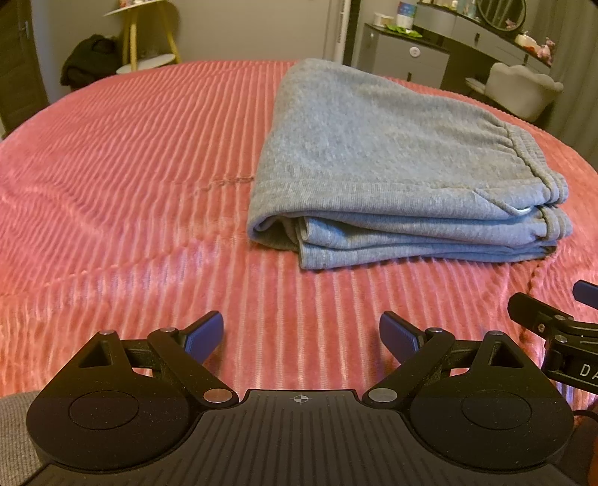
**Which one is more in the foreground, the spot at column 353, row 91 or the spot at column 324, row 24?**
spot at column 353, row 91

**Which one is more in the foreground, the spot at column 487, row 288 or the spot at column 128, row 141?**
spot at column 487, row 288

**Which one is more in the foreground, the spot at column 228, row 116 or the spot at column 86, row 242?**
spot at column 86, row 242

**Kindly provide the distance between the spot at column 487, row 288 and the spot at column 324, row 24. Answer in centimetres. Digits only.**
185.8

**depth of the spot at column 236, row 54
Answer in centimetres. Digits only.**
148.4

**Checking: how far is the spot at column 236, row 54 from the spot at column 353, row 91 (centimetres)? Digits only.**
171.0

